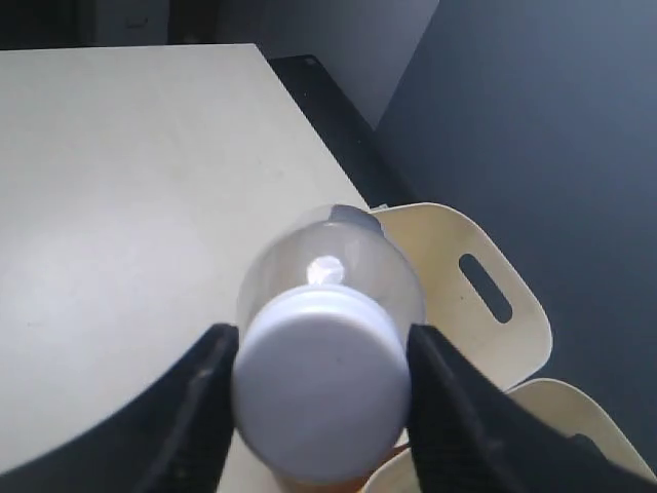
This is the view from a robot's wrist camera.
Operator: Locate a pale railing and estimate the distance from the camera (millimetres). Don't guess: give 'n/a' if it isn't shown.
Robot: n/a
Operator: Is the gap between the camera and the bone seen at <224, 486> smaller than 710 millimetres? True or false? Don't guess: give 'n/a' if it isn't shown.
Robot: n/a
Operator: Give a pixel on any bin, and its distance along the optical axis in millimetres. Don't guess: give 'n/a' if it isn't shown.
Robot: <472, 298>, 504 millimetres
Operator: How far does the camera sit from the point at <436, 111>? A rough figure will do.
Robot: 945 millimetres
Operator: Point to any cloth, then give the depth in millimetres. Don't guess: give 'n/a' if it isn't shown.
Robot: n/a
